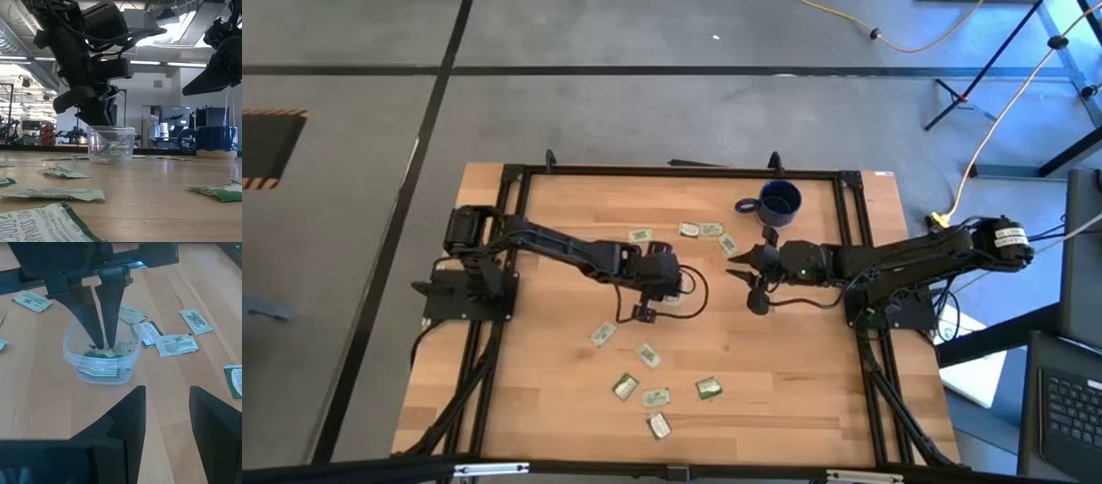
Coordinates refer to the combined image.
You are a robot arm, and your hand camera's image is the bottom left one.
Which way to the cup seen at 90,368 from the tool tip, left or right?
Answer: Left.
Robot, how far forward along the gripper's pointing direction is the cup seen at 90,368 from your fingertips?
Answer: Around 12.8 centimeters.
